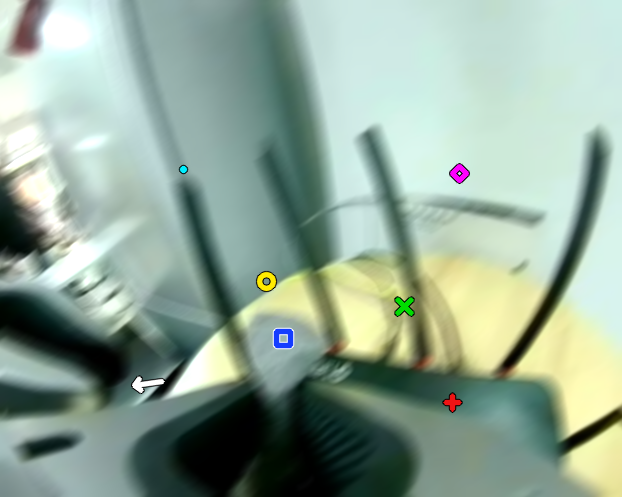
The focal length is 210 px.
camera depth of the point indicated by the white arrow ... 40 cm
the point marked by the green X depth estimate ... 28 cm
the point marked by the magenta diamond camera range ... 34 cm
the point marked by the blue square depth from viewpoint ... 10 cm
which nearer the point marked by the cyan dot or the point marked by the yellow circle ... The point marked by the cyan dot
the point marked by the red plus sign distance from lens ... 13 cm
